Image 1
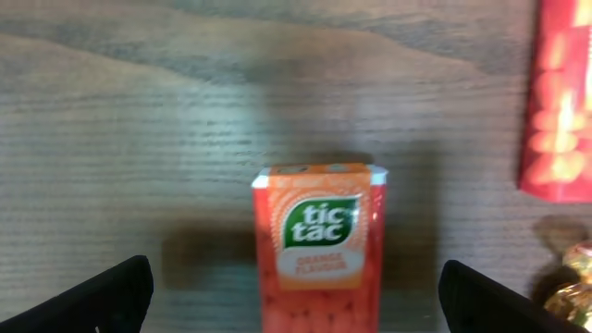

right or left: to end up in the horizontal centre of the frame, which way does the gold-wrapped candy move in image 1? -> Left.
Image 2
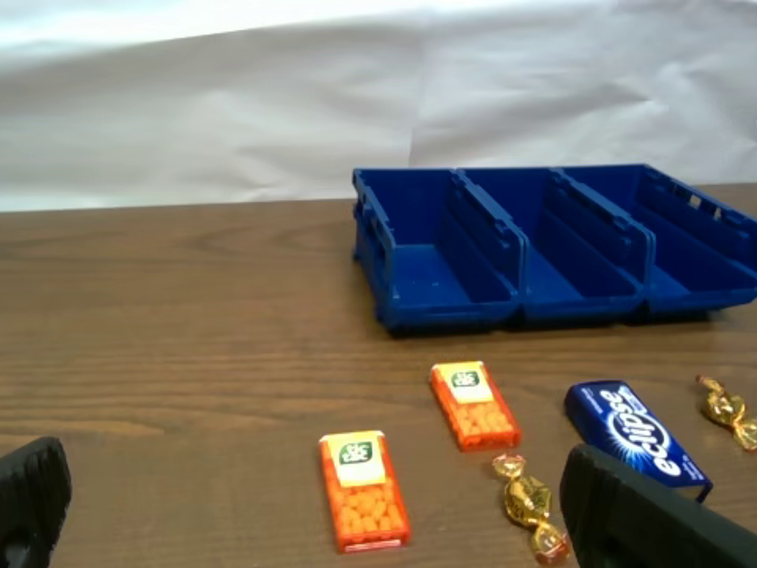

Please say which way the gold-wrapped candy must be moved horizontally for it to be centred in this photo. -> Left.
